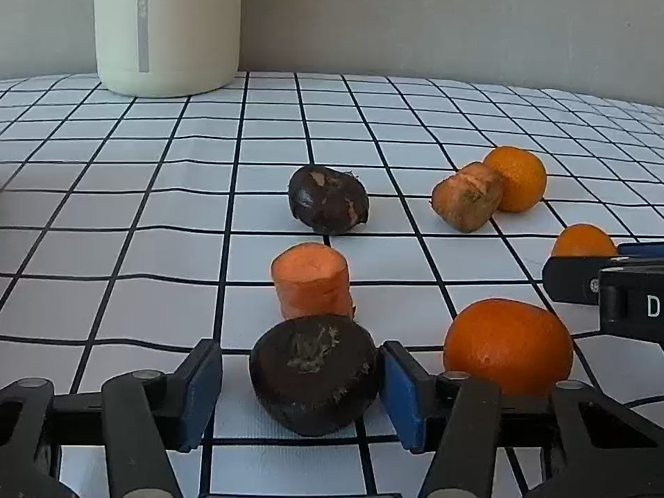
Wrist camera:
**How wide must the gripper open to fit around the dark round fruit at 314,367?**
3.7 cm.

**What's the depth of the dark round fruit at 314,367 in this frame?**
14.4 cm.

